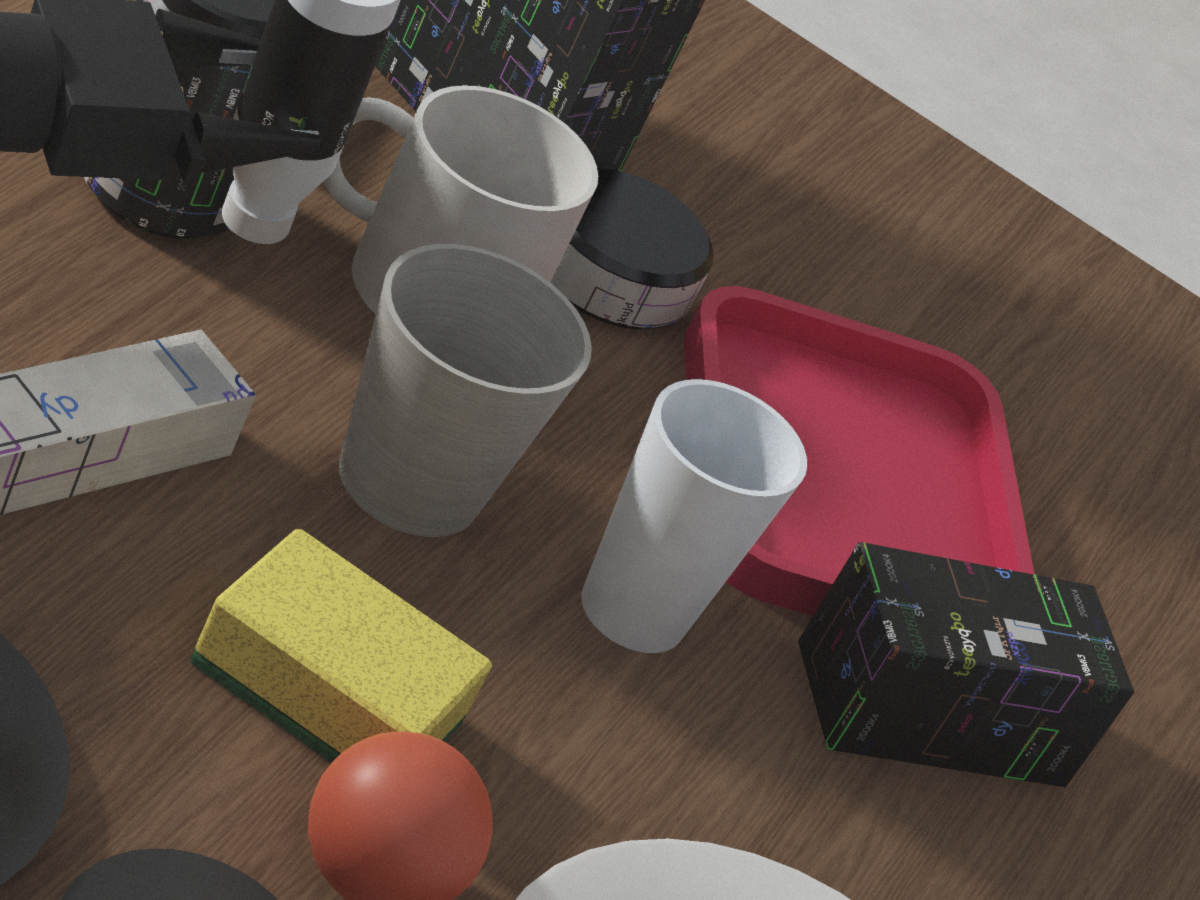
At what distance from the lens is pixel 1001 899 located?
122.4 centimetres

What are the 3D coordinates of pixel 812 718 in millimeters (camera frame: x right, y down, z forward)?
(90, 114, 1262)

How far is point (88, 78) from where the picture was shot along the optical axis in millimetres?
1162

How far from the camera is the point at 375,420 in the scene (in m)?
1.22

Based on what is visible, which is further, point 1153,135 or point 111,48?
point 1153,135

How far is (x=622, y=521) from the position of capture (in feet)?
4.01

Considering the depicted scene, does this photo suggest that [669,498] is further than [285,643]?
Yes

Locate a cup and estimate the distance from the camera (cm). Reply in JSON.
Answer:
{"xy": [689, 511], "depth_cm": 119.2}

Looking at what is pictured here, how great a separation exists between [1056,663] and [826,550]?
0.460ft

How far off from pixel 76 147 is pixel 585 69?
307 mm

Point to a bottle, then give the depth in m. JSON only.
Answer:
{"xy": [303, 93], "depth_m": 1.201}

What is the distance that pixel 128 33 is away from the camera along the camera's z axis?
1.19 metres

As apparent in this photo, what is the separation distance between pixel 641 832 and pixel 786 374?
1.091 ft

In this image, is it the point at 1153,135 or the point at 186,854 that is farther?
the point at 1153,135

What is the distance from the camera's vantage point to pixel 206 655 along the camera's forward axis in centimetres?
113.8

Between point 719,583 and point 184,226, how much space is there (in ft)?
0.97

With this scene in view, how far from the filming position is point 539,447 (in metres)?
1.33

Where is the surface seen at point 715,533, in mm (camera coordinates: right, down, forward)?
(47, 34, 1198)

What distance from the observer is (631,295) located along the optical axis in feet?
4.59
